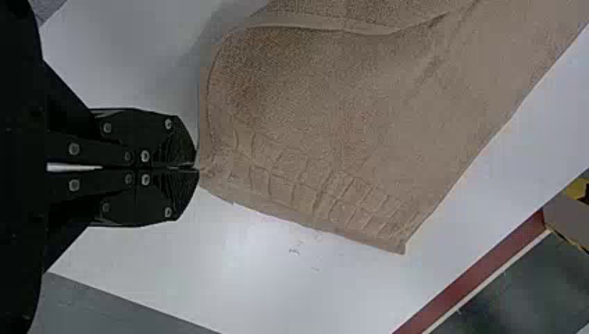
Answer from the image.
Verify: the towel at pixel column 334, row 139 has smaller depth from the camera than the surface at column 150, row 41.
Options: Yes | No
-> No
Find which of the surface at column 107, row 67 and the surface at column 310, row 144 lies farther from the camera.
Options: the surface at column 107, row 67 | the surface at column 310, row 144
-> the surface at column 310, row 144
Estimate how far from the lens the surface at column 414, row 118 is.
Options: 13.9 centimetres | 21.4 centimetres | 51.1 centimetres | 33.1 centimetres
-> 33.1 centimetres
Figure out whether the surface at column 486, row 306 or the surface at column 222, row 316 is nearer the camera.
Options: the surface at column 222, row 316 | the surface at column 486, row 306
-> the surface at column 222, row 316
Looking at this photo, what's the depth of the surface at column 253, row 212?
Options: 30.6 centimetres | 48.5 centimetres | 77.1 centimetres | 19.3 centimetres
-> 30.6 centimetres
